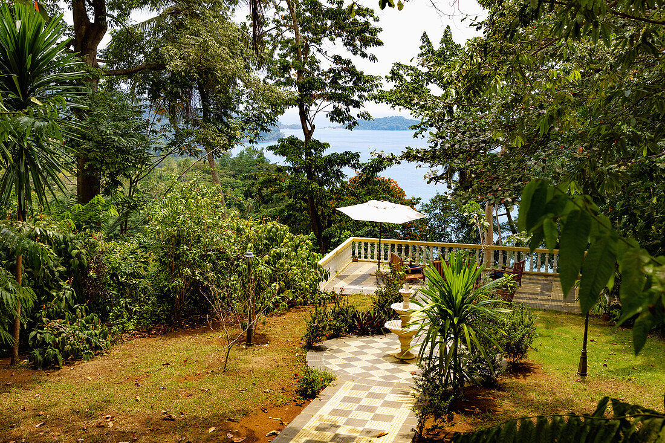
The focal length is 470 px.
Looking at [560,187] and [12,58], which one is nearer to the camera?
[560,187]

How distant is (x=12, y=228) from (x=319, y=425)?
5.08 metres

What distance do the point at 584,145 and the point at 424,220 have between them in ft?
42.8

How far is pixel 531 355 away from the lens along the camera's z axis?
7.91 m

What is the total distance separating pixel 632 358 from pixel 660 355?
0.58 metres

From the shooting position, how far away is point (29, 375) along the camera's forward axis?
277 inches

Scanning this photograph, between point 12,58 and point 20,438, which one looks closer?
point 20,438

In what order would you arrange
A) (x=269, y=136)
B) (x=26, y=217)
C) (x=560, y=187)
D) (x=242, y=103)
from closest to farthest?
1. (x=560, y=187)
2. (x=26, y=217)
3. (x=242, y=103)
4. (x=269, y=136)

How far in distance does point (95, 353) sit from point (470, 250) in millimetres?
10302

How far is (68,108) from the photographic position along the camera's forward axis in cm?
843

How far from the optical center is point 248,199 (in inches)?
1182

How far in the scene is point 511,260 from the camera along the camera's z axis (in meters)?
14.3

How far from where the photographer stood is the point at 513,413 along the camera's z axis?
5574mm

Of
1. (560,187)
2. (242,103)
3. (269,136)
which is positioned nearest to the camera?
(560,187)

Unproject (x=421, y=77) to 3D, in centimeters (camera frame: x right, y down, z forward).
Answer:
(320, -519, 1702)

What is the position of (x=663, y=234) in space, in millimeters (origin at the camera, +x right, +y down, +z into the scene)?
(5955, 239, 8523)

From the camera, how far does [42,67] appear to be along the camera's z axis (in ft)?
21.0

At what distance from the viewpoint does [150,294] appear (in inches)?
379

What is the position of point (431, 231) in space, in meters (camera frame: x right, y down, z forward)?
(3.92, 0.38, 18.78)

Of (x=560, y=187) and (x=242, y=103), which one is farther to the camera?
(x=242, y=103)

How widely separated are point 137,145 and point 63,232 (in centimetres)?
644

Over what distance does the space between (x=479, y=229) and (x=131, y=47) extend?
537 inches

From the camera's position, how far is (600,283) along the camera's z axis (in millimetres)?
1026
